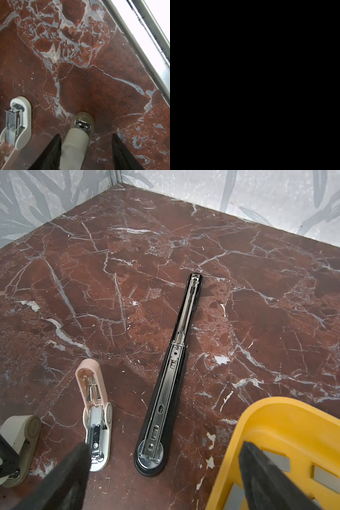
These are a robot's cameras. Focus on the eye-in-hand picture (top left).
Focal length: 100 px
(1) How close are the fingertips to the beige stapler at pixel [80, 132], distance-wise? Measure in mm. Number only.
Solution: 12
